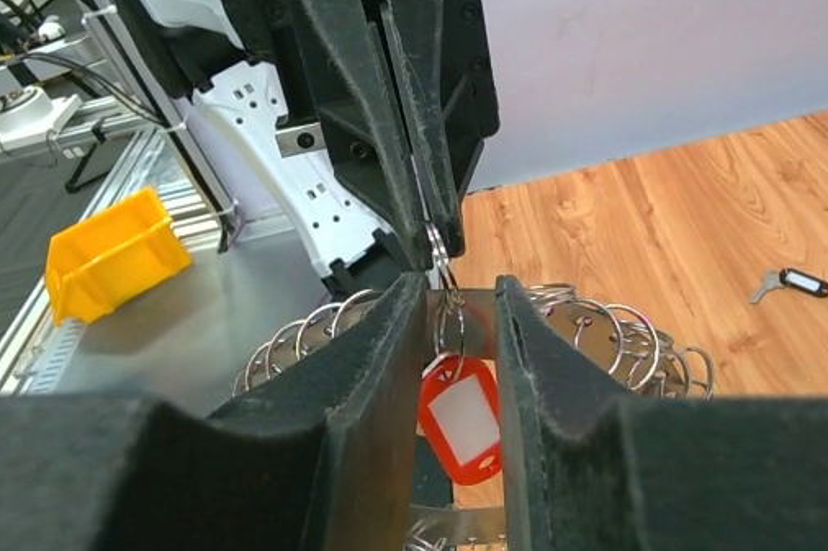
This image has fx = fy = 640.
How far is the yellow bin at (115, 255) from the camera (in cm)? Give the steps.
Real size ≈ 16.5 cm
Edges: (50, 290), (170, 228)
Size in pixels = √((170 − 50)² + (290 − 228)²) = 135 px
Depth = focal length × real size / size in pixels = 640 × 16.5 / 135 = 78.2 cm
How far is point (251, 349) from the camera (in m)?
0.72
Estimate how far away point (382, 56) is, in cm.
17.0
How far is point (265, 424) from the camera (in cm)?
6.4
